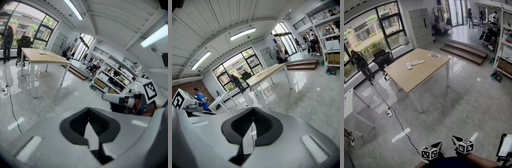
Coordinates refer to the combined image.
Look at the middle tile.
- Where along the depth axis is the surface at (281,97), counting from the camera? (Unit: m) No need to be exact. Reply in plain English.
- 1.2m from the camera.
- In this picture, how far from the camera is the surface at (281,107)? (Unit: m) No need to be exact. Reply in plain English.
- About 1.0m from the camera.
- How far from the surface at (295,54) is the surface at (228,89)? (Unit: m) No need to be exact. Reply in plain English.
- It comes to 6.8m.
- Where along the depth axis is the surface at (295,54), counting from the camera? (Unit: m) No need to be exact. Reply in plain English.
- Estimated at 3.8m.
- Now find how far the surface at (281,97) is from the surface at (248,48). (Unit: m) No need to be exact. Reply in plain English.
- ~3.9m
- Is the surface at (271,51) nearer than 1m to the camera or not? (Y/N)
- N
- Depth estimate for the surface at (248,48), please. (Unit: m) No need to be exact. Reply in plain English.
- It's about 3.3m away.
